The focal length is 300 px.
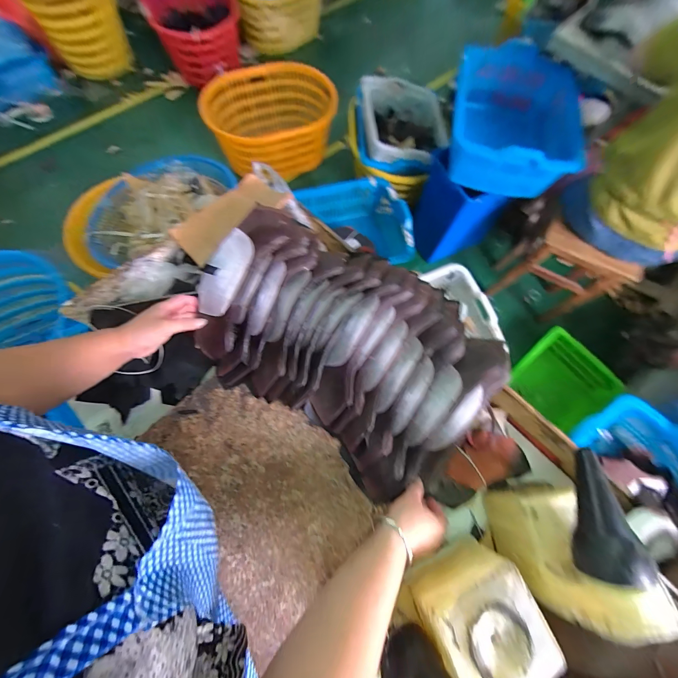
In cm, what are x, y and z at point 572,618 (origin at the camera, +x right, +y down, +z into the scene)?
(26.2, 31.3, 33.8)

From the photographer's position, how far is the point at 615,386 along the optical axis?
122.8cm

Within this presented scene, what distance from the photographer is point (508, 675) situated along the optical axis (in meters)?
0.315

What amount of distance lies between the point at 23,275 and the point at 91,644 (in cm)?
135.0

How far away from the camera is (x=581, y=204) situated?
0.944 m

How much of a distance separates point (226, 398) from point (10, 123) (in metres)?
2.341

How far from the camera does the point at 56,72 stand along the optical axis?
5.852ft

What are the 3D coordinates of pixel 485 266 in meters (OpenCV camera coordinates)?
(0.712, -0.354, 1.462)

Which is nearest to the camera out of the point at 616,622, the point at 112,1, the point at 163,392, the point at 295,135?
the point at 616,622

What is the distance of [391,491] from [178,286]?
1.708 ft

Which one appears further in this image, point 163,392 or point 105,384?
point 163,392

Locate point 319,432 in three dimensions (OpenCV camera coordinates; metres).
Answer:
(-0.032, 0.156, 0.500)

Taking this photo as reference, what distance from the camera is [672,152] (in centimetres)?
71.1

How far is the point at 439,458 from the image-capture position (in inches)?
18.85

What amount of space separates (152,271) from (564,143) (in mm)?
1658

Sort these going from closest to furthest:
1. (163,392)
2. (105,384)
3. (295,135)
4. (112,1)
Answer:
(105,384) → (163,392) → (295,135) → (112,1)

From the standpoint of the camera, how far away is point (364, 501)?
1.533ft

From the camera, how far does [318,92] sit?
1597 millimetres

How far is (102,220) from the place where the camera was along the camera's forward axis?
1153 mm

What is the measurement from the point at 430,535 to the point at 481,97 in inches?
56.96

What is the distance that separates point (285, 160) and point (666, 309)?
1842 mm

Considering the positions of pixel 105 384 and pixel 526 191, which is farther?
pixel 526 191

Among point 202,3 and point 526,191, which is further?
point 202,3
